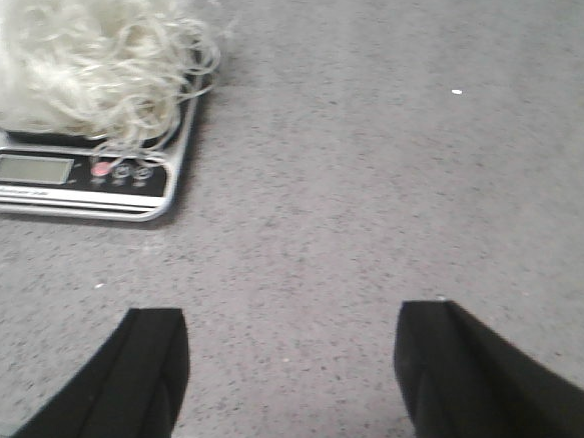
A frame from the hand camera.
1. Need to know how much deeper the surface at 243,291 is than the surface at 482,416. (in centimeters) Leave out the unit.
24.1
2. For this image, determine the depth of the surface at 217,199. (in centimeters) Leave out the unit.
36.0
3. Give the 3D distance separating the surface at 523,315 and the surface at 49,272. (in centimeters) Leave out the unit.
30.4
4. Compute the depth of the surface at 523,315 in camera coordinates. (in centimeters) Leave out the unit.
31.4
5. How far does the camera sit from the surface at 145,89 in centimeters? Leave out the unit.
34.0
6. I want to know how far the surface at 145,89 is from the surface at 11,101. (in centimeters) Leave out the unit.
8.7
